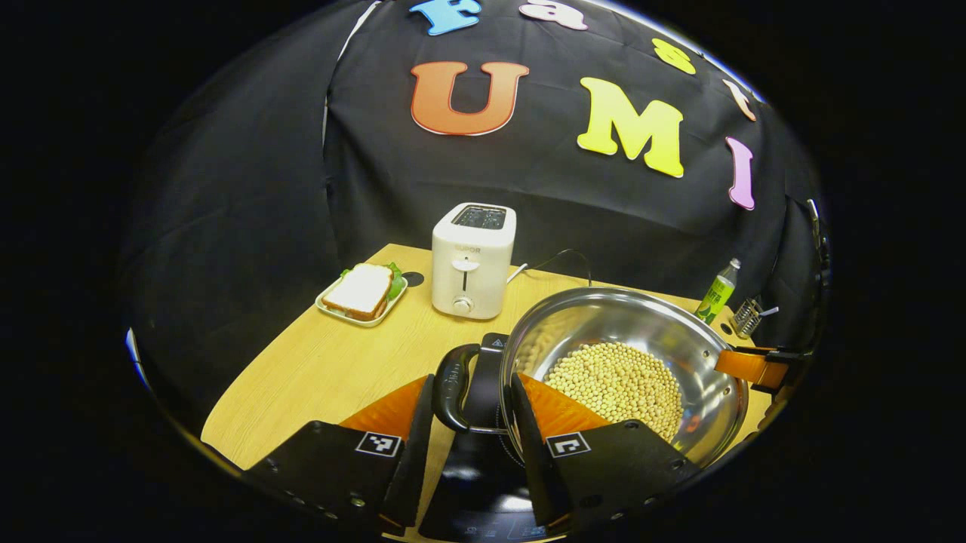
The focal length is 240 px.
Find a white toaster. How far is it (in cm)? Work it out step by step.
Pixel: (474, 232)
Edges: (432, 254), (508, 265)
Size in pixels = sqrt((508 - 432)^2 + (265 - 254)^2) = 77 px
True size ≈ 11.0 cm
Depth = focal length * true size / size in pixels = 240 * 11.0 / 77 = 34.3 cm
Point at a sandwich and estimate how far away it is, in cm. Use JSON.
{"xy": [360, 296], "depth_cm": 35.1}
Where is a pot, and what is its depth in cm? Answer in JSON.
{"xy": [592, 315], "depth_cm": 24.1}
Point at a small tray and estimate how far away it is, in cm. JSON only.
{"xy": [336, 314], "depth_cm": 33.3}
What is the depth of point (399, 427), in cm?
8.0
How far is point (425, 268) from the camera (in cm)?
54.8
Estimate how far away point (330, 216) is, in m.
0.59
